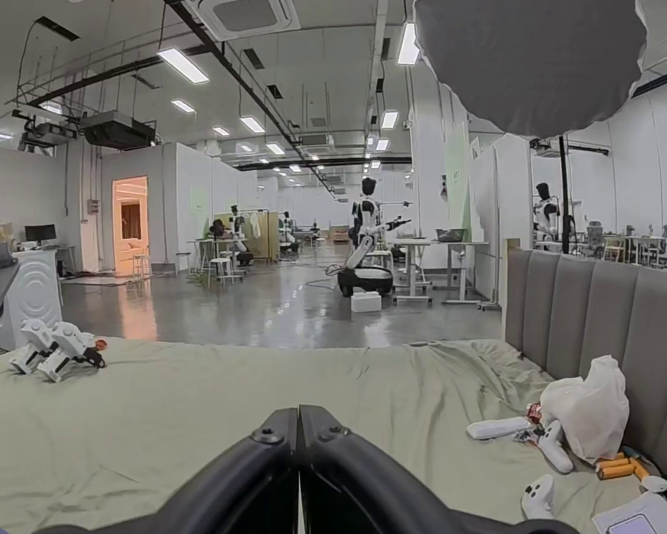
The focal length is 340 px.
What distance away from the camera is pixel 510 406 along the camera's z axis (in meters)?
0.719

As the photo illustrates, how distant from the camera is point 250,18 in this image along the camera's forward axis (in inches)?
116.96

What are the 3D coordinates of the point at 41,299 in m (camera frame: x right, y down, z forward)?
(-2.438, 0.285, 2.149)

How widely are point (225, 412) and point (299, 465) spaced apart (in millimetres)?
781

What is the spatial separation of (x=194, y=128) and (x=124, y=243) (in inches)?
120.06

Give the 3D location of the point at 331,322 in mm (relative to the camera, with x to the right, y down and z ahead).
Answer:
(-14, 544, 3334)

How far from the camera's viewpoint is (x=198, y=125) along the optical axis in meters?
6.965

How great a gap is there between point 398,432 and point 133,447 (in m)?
0.570

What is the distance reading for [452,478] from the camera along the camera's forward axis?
0.517 meters

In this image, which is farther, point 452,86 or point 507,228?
point 507,228

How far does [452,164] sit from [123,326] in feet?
14.650

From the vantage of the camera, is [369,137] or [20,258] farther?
[369,137]

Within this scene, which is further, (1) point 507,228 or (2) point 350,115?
(2) point 350,115

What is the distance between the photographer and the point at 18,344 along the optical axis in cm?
187.1

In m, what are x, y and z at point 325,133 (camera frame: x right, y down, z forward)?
(-0.142, -2.995, 7.271)

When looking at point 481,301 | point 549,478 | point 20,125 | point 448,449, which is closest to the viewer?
point 549,478

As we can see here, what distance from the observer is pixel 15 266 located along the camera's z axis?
124.9cm

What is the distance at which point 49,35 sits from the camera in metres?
3.990

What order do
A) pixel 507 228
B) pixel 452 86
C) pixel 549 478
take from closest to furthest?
pixel 549 478, pixel 452 86, pixel 507 228

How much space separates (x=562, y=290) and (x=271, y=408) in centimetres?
82.6

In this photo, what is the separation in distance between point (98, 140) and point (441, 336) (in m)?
7.427

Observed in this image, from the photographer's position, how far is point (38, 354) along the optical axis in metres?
0.906

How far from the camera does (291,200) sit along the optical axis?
7225mm
